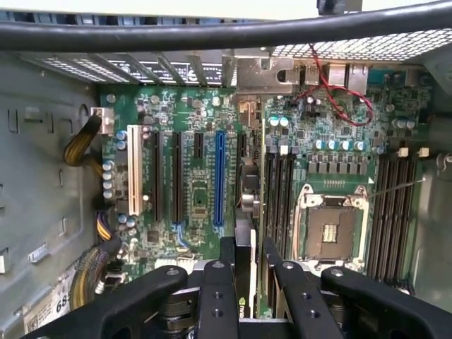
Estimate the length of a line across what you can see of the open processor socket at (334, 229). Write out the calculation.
Actual span ~ 7.6 cm
Endpoints: (294, 227), (366, 231)
Span in pixels = sqrt((366 - 294)**2 + (231 - 227)**2) = 72 px
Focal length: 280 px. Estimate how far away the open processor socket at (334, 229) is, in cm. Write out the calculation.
Distance from the camera = focal length * actual span / span in pixels = 280 * 7.6 / 72 = 29.6 cm
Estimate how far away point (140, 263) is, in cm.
28.6
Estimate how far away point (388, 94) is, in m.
0.268
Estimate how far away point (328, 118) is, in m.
0.269
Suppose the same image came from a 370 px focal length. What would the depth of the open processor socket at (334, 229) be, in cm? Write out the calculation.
Distance from the camera = focal length * actual span / span in pixels = 370 * 7.6 / 72 = 39.1 cm
